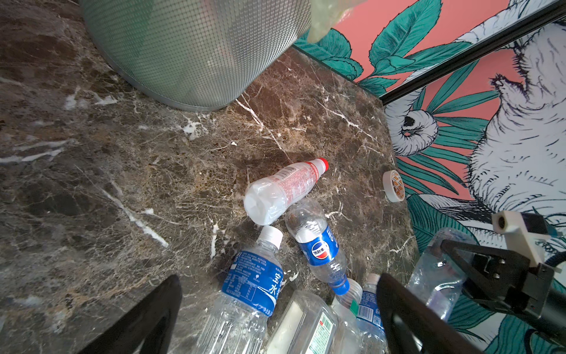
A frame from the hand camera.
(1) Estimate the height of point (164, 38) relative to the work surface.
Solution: ~0.103 metres
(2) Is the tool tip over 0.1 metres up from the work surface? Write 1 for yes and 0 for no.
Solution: 1
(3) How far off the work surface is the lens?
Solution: ~0.265 metres
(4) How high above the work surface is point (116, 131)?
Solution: ~0.000 metres
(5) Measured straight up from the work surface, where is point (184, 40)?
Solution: ~0.114 metres
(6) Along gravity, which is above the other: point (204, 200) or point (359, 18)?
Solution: point (359, 18)
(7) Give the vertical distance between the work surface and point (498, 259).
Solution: ~0.218 metres
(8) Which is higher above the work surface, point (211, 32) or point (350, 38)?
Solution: point (211, 32)
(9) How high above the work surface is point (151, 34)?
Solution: ~0.098 metres
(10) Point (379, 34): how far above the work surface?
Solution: ~0.119 metres
